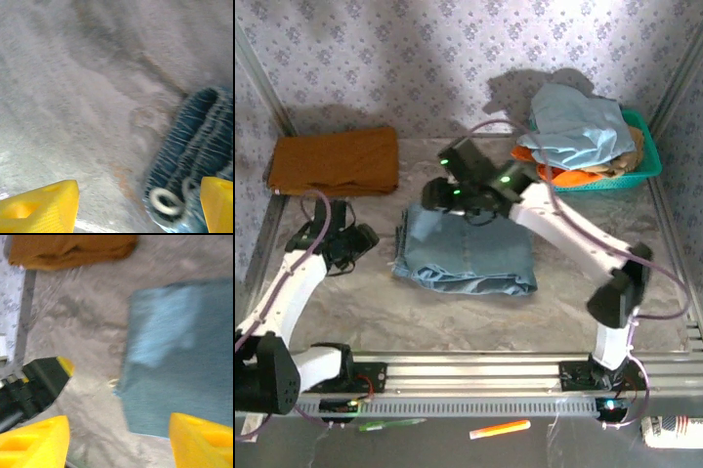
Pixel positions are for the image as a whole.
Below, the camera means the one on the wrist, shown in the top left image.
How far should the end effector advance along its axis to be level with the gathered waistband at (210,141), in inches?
3.4 in
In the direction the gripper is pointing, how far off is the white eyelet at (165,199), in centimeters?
5.8 cm
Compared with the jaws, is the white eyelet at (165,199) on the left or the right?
right
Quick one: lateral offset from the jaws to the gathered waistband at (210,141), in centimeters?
right 7.1 cm
